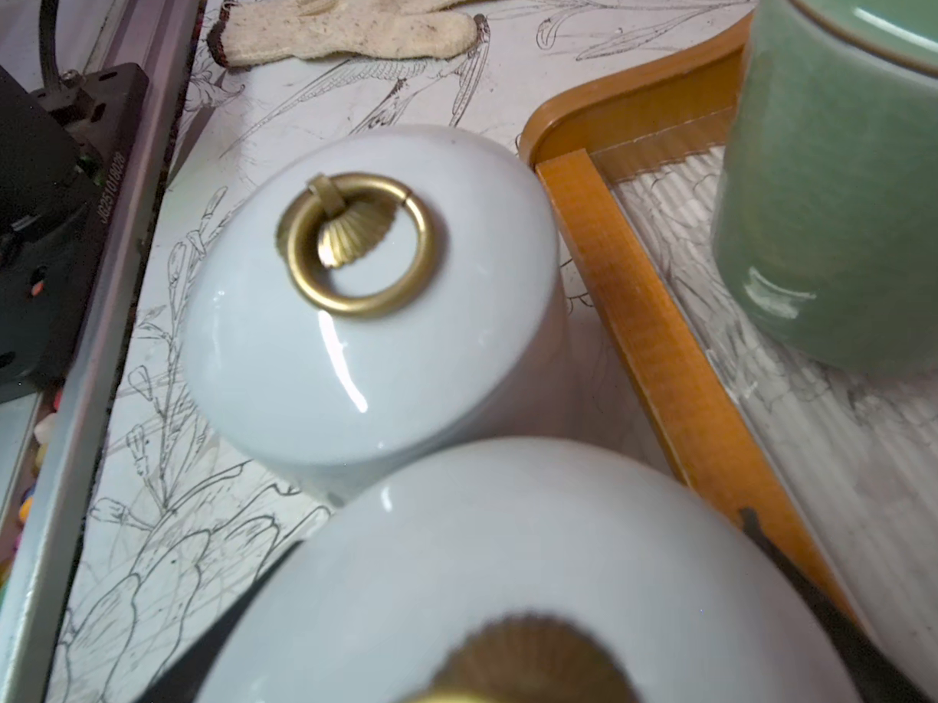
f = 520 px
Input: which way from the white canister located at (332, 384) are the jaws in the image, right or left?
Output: Right.
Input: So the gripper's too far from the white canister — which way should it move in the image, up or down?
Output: Up.
